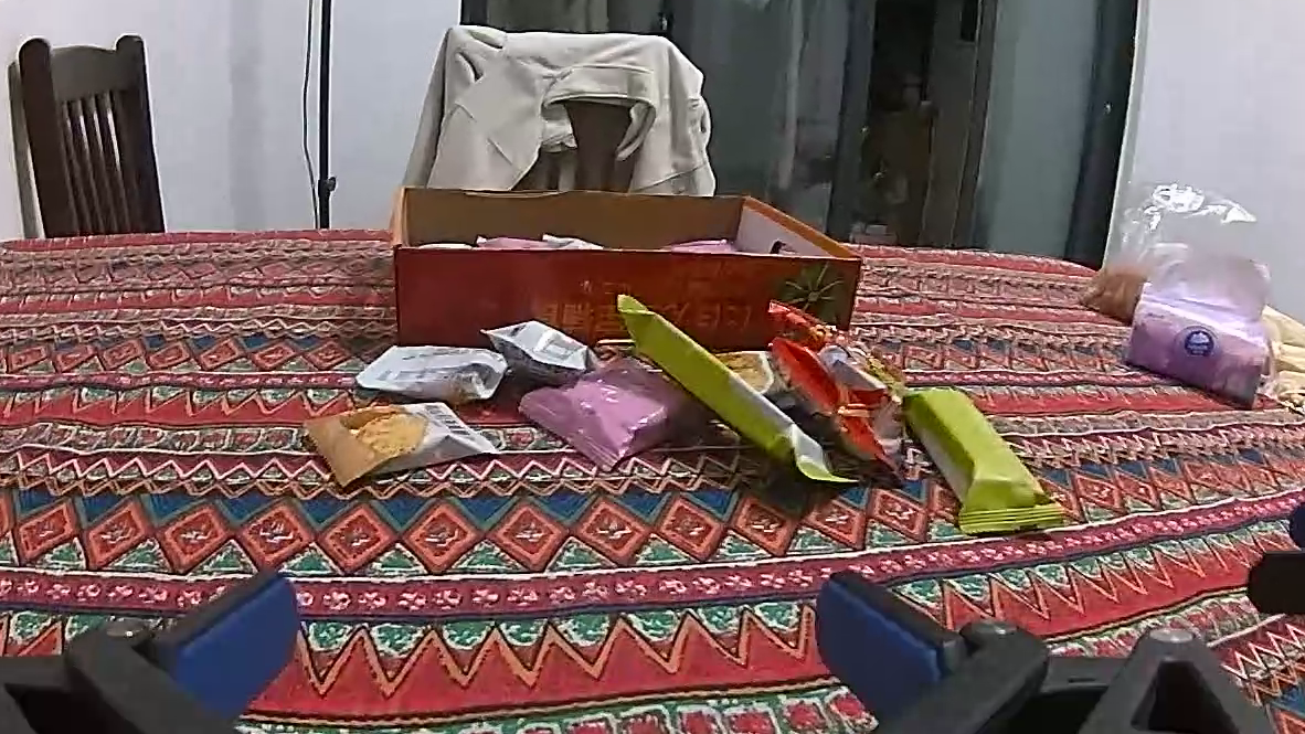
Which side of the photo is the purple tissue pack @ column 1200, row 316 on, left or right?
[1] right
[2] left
[1]
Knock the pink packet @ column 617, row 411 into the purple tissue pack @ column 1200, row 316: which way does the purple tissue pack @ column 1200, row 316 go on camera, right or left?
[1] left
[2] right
[2]
